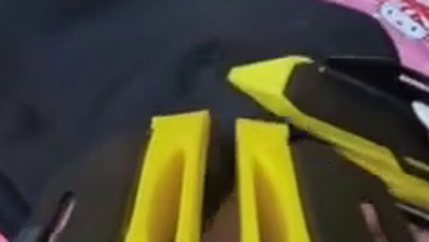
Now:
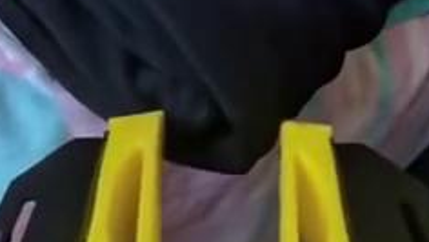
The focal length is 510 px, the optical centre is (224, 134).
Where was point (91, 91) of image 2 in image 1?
out of view
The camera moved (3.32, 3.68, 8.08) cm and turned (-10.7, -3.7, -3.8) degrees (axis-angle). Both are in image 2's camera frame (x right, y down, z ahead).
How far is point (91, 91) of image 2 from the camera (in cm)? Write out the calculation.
Match in image 1: out of view, so can't triangulate
Depth ≈ 22.4 cm
